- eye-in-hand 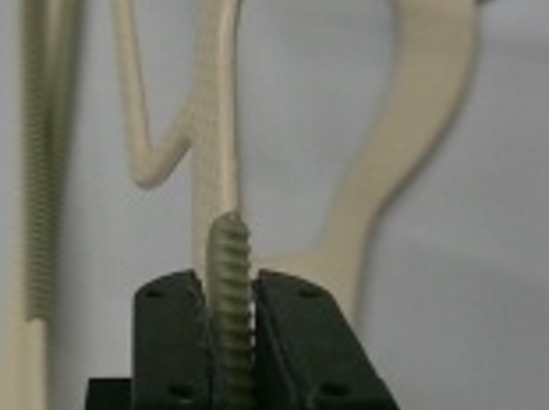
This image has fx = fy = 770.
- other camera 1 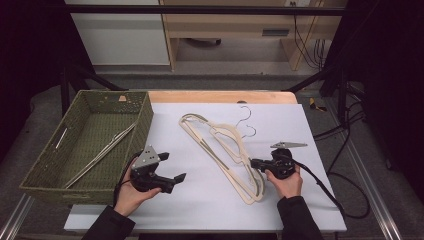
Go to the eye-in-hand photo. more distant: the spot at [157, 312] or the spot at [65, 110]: The spot at [65, 110].
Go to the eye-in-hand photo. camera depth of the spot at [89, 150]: 218 mm.
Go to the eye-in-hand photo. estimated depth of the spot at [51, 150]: 217 mm.
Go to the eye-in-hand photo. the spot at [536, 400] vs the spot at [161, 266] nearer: The spot at [536, 400].
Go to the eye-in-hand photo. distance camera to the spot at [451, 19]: 209 mm.
